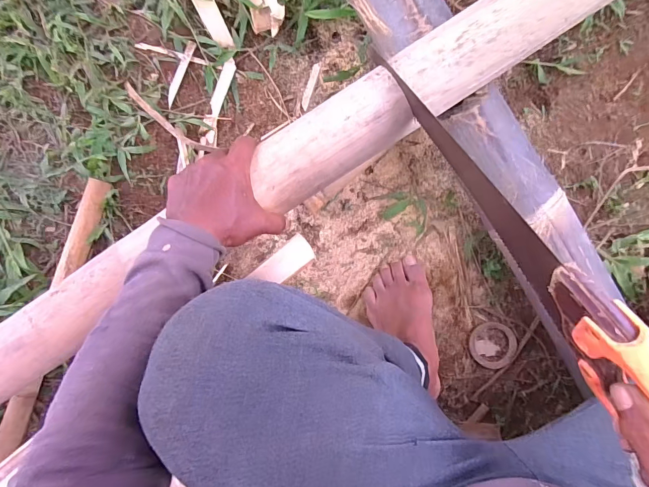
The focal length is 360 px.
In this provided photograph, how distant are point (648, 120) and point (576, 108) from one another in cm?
10.5

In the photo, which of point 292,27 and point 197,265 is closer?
point 197,265

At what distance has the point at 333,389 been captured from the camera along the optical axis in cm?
24.5

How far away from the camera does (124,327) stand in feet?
0.93

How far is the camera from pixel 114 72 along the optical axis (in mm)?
611

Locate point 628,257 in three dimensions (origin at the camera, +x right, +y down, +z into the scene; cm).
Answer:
(46.2, 2.2, 55.5)

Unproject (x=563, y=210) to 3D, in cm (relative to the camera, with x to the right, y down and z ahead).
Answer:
(29.0, -4.1, 44.2)

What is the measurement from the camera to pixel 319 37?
61.2 centimetres

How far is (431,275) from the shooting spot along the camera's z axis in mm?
587

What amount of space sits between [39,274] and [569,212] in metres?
0.79

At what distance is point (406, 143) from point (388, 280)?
0.728ft

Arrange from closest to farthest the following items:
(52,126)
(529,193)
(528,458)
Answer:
1. (528,458)
2. (529,193)
3. (52,126)

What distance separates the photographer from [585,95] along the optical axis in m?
0.58

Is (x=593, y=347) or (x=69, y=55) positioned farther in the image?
(x=69, y=55)

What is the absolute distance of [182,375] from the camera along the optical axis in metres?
0.21

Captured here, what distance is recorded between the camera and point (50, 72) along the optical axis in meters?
0.61

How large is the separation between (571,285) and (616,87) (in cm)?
49.5

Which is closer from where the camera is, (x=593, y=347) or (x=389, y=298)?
(x=593, y=347)

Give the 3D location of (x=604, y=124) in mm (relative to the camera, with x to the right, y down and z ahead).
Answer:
(438, -186, 569)

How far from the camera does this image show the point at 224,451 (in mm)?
209

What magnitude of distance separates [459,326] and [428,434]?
30.0 cm

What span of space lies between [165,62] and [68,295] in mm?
416

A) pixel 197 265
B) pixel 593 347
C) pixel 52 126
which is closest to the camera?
pixel 593 347
